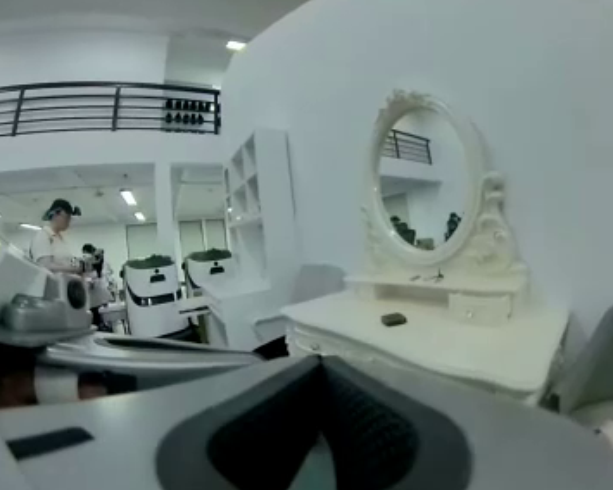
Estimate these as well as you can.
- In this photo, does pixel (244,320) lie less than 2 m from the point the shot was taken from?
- Yes.
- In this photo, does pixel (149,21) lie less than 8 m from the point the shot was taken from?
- Yes.
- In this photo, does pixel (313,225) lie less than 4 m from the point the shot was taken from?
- Yes.
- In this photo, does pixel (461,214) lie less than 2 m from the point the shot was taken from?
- Yes.
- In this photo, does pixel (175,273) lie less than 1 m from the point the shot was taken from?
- No.
